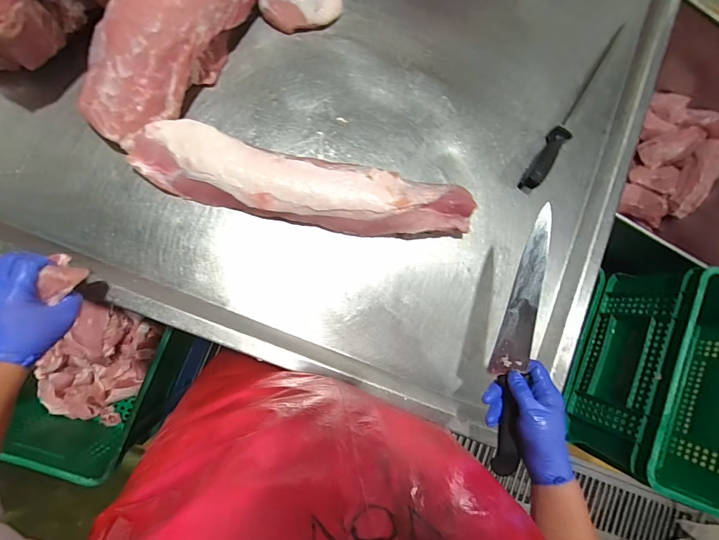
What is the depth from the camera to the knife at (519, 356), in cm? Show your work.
Edge pixels: (545, 205), (509, 476)
True size across the line of sight ~ 36.9 cm
Size in pixels = sqrt((545 - 509)**2 + (476 - 205)**2) = 273 px
Focal length ~ 350 px
Depth = focal length * true size / size in pixels = 350 * 36.9 / 273 = 47.3 cm
